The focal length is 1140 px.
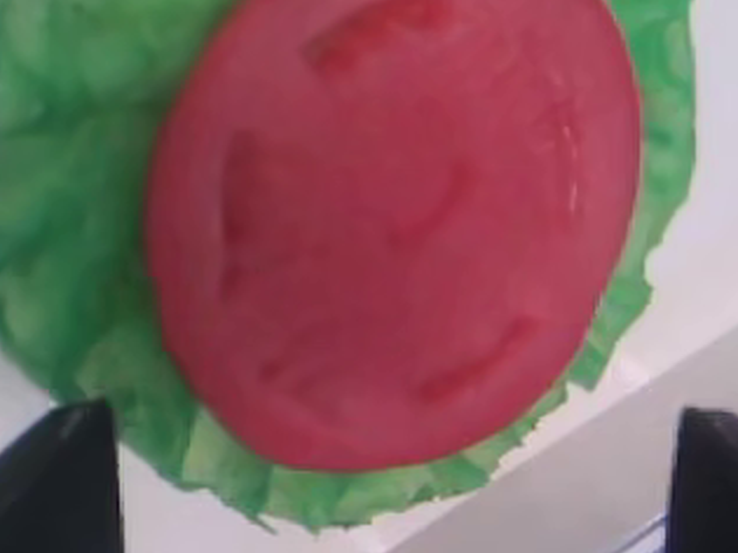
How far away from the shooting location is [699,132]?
0.23m

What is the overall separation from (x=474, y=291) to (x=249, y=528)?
68 millimetres

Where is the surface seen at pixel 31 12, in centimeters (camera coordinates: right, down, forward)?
(-4.2, -3.3, 14.1)

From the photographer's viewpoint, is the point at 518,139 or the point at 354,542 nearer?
the point at 518,139

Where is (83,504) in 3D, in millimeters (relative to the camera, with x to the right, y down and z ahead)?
(-26, 21, 108)

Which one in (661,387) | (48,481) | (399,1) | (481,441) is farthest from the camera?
(661,387)

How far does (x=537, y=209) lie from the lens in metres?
0.17

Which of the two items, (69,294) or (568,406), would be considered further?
(568,406)

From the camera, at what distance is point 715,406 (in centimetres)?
24.6

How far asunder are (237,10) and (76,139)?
27mm

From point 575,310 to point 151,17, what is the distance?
0.256 ft

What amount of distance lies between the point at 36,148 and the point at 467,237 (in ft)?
0.20

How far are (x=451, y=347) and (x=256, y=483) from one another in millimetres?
36

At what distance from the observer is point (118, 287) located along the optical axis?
0.16 m

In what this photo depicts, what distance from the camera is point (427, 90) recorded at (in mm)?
156

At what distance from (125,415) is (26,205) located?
34 millimetres

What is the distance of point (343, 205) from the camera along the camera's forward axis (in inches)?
6.11

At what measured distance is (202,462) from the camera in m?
0.17

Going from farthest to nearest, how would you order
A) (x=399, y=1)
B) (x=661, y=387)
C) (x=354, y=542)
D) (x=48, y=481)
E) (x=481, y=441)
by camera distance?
(x=661, y=387) > (x=354, y=542) > (x=481, y=441) > (x=399, y=1) > (x=48, y=481)

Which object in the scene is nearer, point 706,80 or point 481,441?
point 481,441

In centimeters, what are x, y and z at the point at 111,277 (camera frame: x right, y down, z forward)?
(-3.5, 0.0, 15.7)

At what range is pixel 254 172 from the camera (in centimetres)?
15.0

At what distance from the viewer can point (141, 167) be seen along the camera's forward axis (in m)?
0.15
